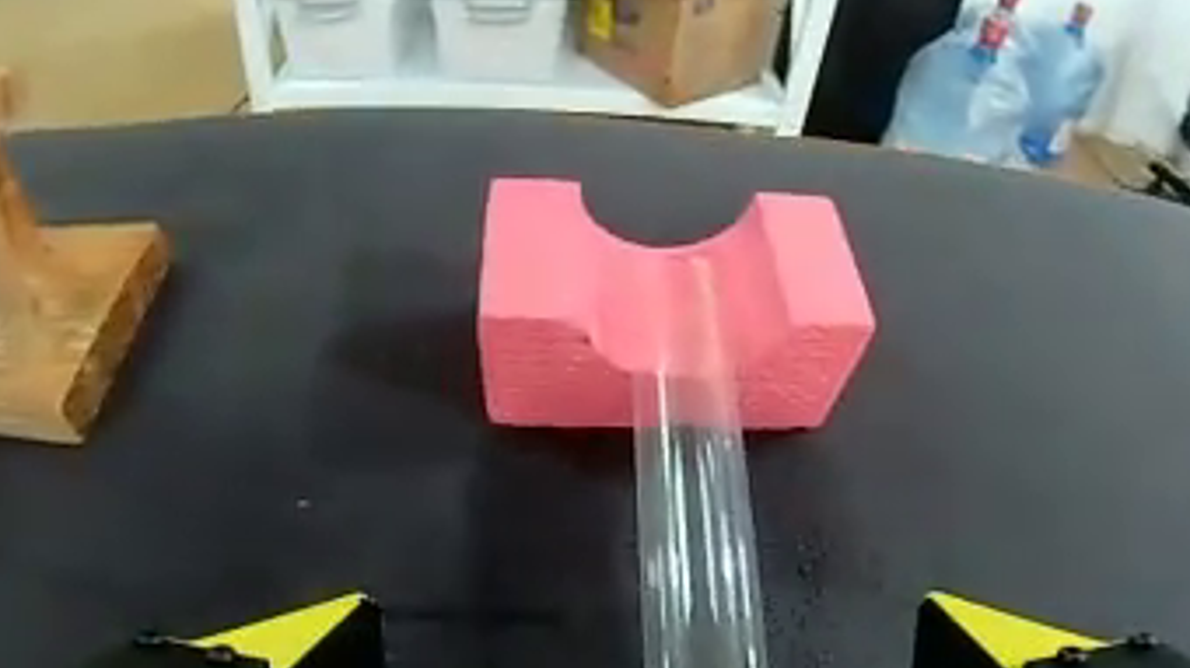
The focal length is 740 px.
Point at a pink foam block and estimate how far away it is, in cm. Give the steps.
Location: (575, 302)
Endpoints: (480, 301), (865, 307)
Size in pixels = √((865 - 480)² + (307 - 301)²) = 385 px
Real size ≈ 7.8 cm
Distance from the camera = focal length · real size / size in pixels = 740 · 7.8 / 385 = 15.0 cm
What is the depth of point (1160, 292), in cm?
25.1
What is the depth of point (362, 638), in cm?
9.6
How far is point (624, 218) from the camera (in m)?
0.221
